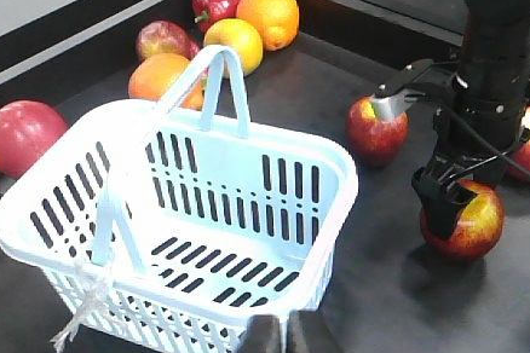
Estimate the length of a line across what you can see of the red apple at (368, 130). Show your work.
True size: about 6.8 cm
Edges: (346, 121), (401, 145)
Size in the image = sqrt((401 - 346)^2 + (145 - 121)^2) = 60 px
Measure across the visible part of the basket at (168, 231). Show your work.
True size: about 25.9 cm
Edges: (63, 300), (315, 135)
Size in the image = sqrt((315 - 63)^2 + (300 - 135)^2) = 301 px
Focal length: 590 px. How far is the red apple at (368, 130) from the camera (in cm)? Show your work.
Depth = focal length * true size / size in the image = 590 * 6.8 / 60 = 66.9 cm
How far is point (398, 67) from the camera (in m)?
0.848
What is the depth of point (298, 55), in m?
0.894
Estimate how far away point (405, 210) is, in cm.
66.3
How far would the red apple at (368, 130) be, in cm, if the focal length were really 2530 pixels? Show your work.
Depth = focal length * true size / size in the image = 2530 * 6.8 / 60 = 286.7 cm
